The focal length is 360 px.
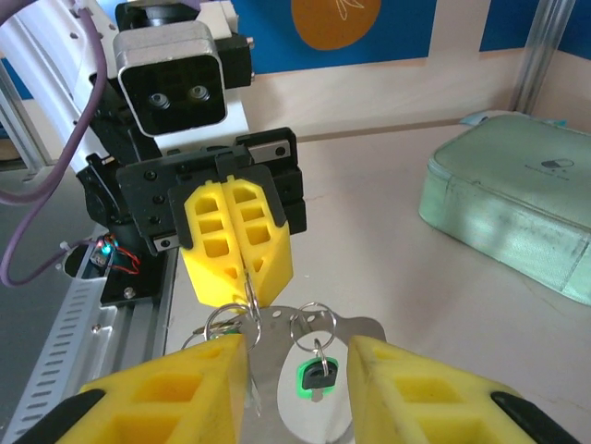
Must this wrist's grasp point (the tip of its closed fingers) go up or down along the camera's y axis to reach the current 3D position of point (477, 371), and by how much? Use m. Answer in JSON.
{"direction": "down", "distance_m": 0.107}

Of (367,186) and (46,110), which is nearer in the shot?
(46,110)

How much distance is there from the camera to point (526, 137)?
50.7 cm

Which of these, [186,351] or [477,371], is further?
[477,371]

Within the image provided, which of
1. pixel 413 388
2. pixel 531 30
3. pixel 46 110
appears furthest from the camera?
pixel 531 30

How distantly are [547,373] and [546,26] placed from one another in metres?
0.68

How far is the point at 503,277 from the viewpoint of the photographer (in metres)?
0.43

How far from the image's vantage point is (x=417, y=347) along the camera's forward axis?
1.185ft

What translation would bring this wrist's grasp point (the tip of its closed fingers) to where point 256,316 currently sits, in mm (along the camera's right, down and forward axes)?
(-17, 5, 54)

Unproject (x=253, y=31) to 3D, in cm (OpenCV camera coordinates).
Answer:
(-7.1, -33.3, 63.4)

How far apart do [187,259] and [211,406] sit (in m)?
0.10

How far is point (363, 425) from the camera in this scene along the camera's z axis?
0.08 meters

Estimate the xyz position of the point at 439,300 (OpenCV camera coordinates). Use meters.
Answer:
(0.163, 0.087, 0.405)

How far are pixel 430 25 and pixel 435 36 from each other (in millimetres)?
24

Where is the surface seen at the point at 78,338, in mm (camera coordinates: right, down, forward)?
(-234, 126, 391)

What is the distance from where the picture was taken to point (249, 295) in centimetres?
14.7

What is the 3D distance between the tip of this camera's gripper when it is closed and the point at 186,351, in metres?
0.03

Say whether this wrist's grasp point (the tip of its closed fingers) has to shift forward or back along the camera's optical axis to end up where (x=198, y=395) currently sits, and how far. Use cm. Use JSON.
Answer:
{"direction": "back", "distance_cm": 3.1}

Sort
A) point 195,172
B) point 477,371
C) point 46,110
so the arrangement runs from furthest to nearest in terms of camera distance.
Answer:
point 46,110
point 477,371
point 195,172

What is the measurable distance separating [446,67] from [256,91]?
0.39m

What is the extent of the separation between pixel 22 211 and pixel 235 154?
0.56 meters

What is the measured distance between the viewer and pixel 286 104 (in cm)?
72.9

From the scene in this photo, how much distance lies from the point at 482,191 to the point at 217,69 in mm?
371

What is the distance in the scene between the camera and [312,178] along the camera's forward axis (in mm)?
620

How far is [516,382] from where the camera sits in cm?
32.8

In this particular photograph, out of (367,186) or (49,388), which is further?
(367,186)

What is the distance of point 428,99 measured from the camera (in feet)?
2.53
